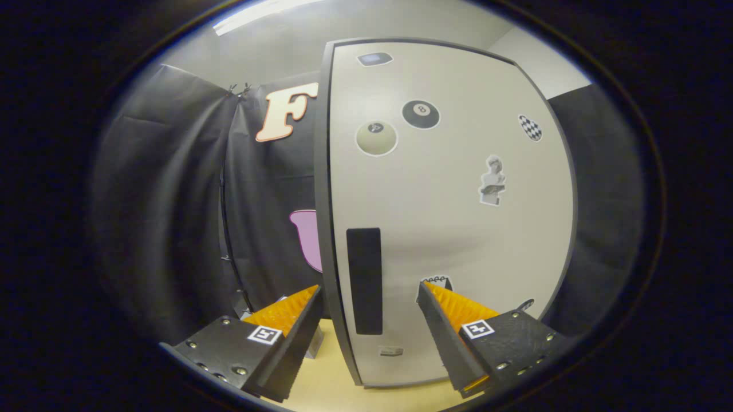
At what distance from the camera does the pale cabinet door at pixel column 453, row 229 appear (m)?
0.185 metres
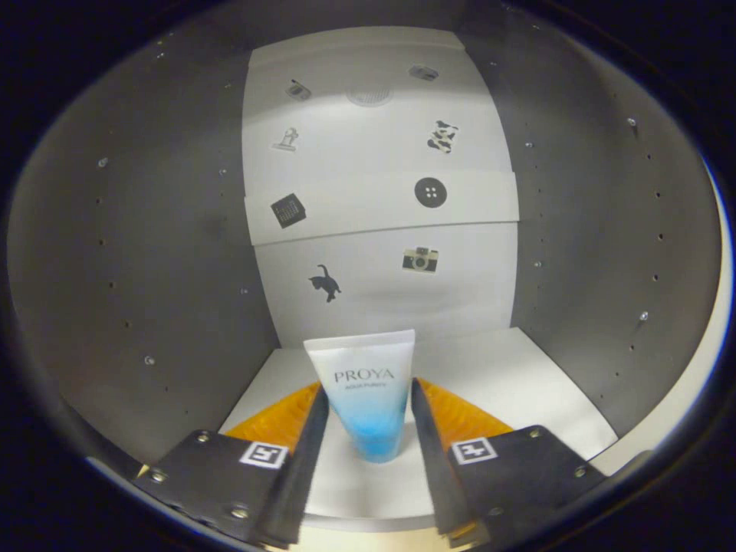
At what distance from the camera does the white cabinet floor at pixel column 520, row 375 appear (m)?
0.225 metres
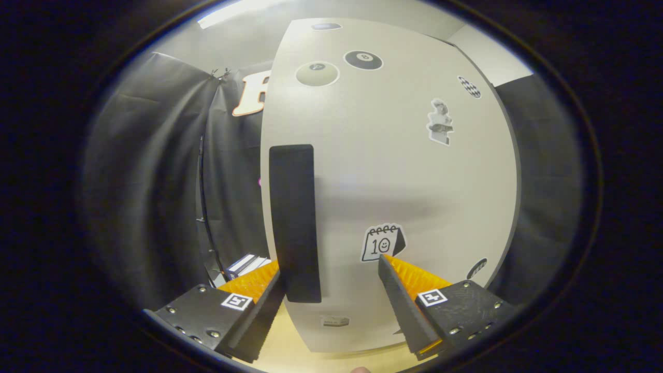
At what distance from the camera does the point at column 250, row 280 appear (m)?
0.098 metres
